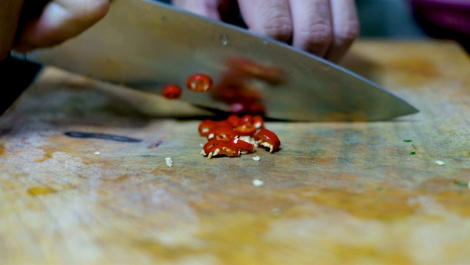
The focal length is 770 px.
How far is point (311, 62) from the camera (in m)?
0.383
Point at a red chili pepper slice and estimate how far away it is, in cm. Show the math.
Location: (223, 151)
Opposite edges: (208, 151), (239, 151)
Size in pixels = 239 - 208 = 31 px
Actual size ≈ 1.4 cm
Distance = focal length · actual size / size in pixels = 770 · 1.4 / 31 = 34.8 cm
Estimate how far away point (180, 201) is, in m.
0.308
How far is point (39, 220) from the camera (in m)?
0.297
